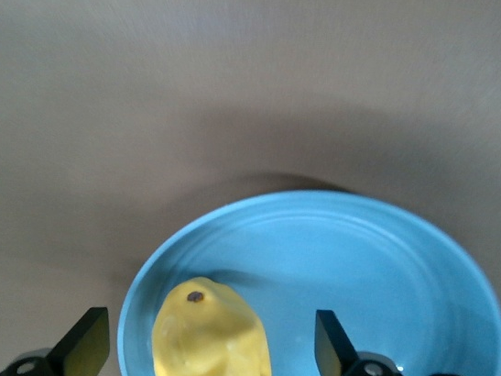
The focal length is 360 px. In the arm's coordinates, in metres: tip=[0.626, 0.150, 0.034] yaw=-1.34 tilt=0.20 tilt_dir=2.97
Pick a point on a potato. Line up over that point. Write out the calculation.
Potato: at (212, 345)
Where the gripper would land: (215, 317)
Offset right in the picture ≈ 0.002 m
Offset up in the picture ≈ -0.001 m
Picture right, in the arm's axes = (cos(yaw), sin(yaw)) = (cos(-1.34), sin(-1.34)) = (0.229, -0.973)
Picture up, in the arm's axes = (-sin(yaw), cos(yaw)) = (0.973, 0.229)
Move = offset right × picture right + offset up × picture up = 0.002 × (0.229, -0.973) + (-0.001) × (0.973, 0.229) = (-0.001, -0.002) m
New position = tip + move = (0.626, 0.150) + (-0.001, -0.002) = (0.625, 0.148) m
Length of the move = √((-0.001)² + (-0.002)²) = 0.002 m
Lined up before the move (within 0.02 m)? 0.002 < 0.02, so yes
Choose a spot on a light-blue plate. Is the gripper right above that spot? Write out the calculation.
Light-blue plate: at (383, 270)
Where the gripper would land: (215, 317)
Offset right in the picture ≈ 0.085 m
Offset up in the picture ≈ 0.009 m
Picture right, in the arm's axes = (cos(yaw), sin(yaw)) = (cos(-1.34), sin(-1.34)) = (0.229, -0.973)
Picture up, in the arm's axes = (-sin(yaw), cos(yaw)) = (0.973, 0.229)
Move = offset right × picture right + offset up × picture up = 0.085 × (0.229, -0.973) + 0.009 × (0.973, 0.229) = (0.028, -0.081) m
New position = tip + move = (0.626, 0.150) + (0.028, -0.081) = (0.654, 0.069) m
Length of the move = √(0.028² + (-0.081)²) = 0.086 m
Lined up (within 0.02 m)? 0.086 ≥ 0.02, so no
